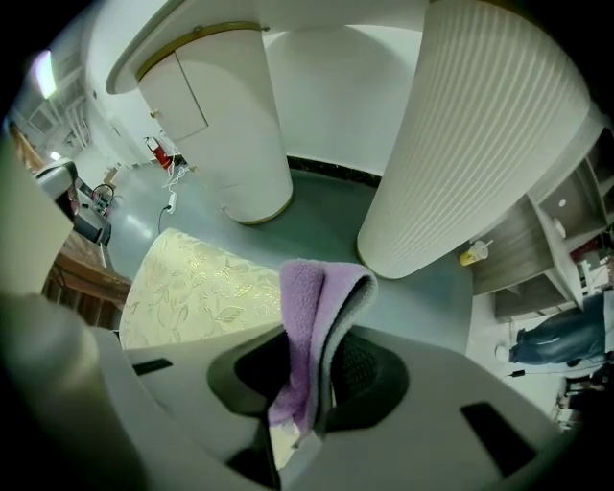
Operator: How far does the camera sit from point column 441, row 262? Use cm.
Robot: Approx. 54.2 cm.
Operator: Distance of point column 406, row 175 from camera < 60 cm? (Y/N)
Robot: Y.
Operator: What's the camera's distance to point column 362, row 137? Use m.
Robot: Approx. 0.548 m.
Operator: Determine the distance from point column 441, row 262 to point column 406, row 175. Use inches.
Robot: Approx. 22.9 in.
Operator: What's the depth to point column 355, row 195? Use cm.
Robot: Approx. 75.0 cm.
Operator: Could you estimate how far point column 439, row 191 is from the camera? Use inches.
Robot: Approx. 7.3 in.
